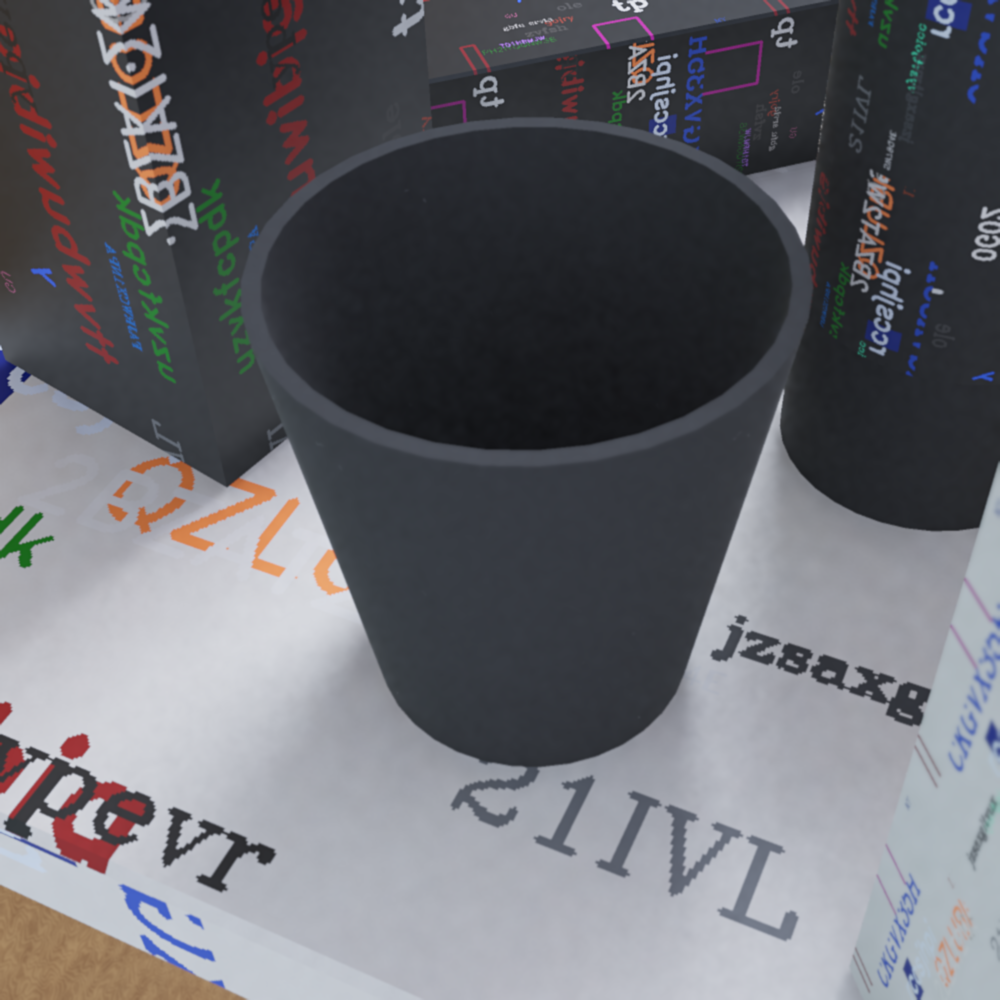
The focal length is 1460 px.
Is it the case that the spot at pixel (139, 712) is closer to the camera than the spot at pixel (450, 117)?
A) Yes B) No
A)
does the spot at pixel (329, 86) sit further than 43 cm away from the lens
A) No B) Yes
A)
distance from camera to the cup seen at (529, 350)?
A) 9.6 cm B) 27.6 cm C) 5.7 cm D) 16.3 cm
B)
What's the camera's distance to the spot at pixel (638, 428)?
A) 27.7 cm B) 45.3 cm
A)
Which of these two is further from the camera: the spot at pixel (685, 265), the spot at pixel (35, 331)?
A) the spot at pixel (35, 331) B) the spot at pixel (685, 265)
A)
